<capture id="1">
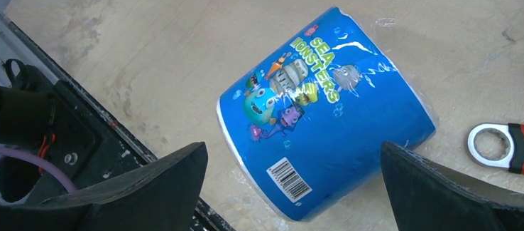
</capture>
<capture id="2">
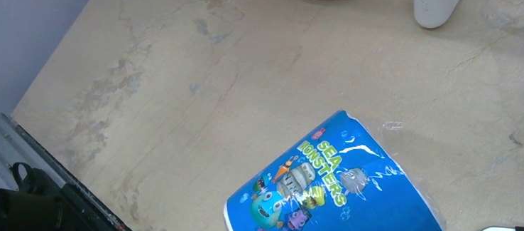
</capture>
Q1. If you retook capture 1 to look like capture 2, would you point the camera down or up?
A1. up

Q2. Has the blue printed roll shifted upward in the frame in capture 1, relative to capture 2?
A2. yes

